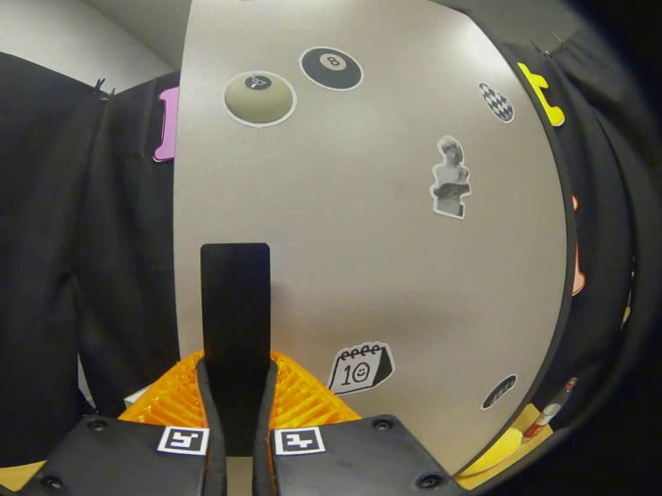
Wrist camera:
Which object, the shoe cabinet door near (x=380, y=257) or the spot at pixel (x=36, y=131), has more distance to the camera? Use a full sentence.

Comparing the shoe cabinet door near (x=380, y=257) with the spot at pixel (x=36, y=131), the object at greater depth is the spot at pixel (x=36, y=131).

